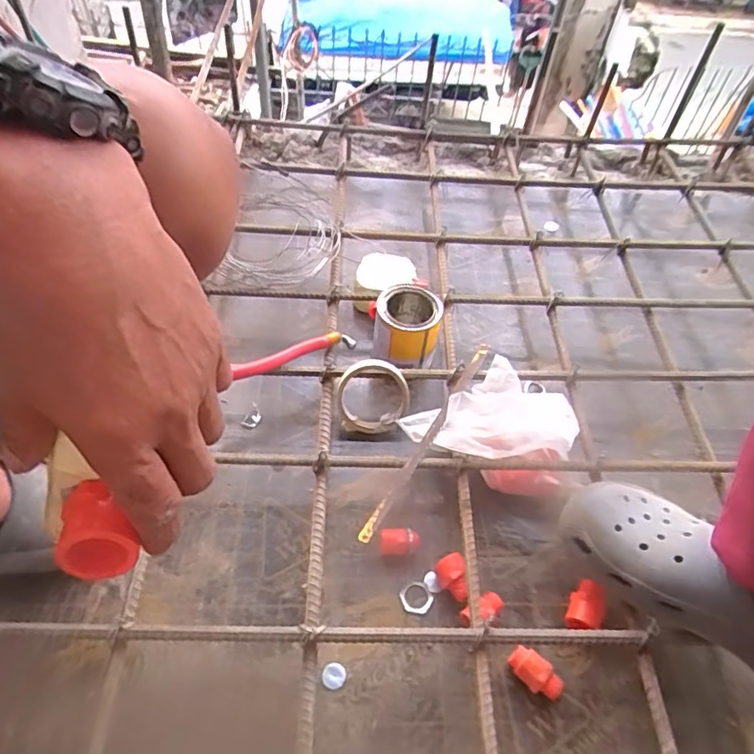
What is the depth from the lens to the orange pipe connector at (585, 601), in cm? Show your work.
Edge pixels: (584, 579), (584, 629)
True size across the line of sight ≈ 5.1 cm
Apparent size = 629 - 579 = 50 px
Focal length ≈ 560 px
Distance from the camera = focal length · true size / apparent size = 560 · 5.1 / 50 = 57.1 cm
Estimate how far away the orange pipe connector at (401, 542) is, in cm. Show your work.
Edge pixels: (379, 542), (419, 542)
True size across the line of sight ≈ 4.4 cm
Apparent size = 419 - 379 = 40 px
Distance from the camera = focal length · true size / apparent size = 560 · 4.4 / 40 = 61.6 cm
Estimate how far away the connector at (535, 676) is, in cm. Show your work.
Edge pixels: (513, 650), (560, 696)
True size across the line of sight ≈ 6.3 cm
Apparent size = √((560 - 513)² + (696 - 650)²) = 66 px
Distance from the camera = focal length · true size / apparent size = 560 · 6.3 / 66 = 53.5 cm
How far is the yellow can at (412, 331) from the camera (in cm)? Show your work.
Edge pixels: (407, 283), (407, 368)
True size across the line of sight ≈ 11.0 cm
Apparent size = 368 - 283 = 85 px
Distance from the camera = focal length · true size / apparent size = 560 · 11.0 / 85 = 72.5 cm
